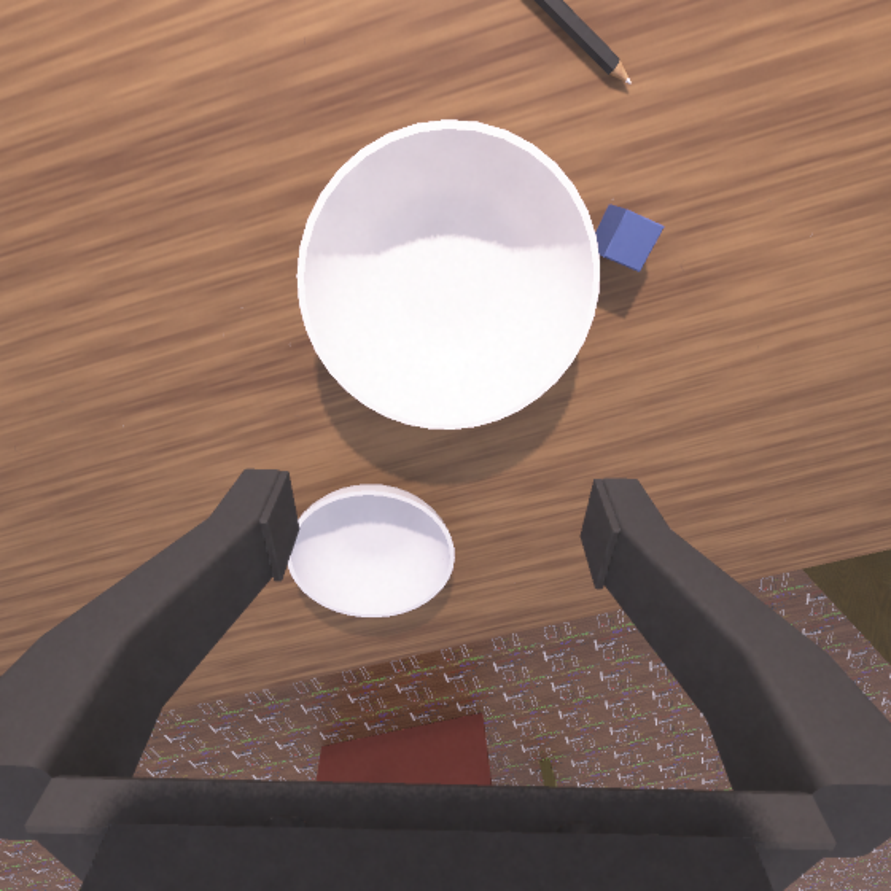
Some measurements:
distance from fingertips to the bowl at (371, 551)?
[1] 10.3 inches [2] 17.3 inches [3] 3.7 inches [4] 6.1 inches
[1] 10.3 inches
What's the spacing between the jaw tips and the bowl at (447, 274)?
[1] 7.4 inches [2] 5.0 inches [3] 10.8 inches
[1] 7.4 inches
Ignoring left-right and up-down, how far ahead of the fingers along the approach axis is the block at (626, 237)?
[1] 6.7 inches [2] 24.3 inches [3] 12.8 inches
[1] 6.7 inches
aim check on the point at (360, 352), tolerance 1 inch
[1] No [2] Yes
[1] No
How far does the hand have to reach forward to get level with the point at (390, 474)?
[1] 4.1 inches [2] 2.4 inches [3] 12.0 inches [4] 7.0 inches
[4] 7.0 inches
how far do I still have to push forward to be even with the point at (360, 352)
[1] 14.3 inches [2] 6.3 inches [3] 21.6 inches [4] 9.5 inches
[2] 6.3 inches
